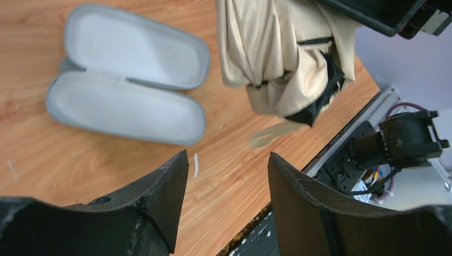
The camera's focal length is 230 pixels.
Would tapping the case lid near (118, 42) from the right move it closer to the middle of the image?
no
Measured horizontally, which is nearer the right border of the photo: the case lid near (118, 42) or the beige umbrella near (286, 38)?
the beige umbrella
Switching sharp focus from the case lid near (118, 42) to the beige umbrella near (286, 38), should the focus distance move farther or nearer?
nearer
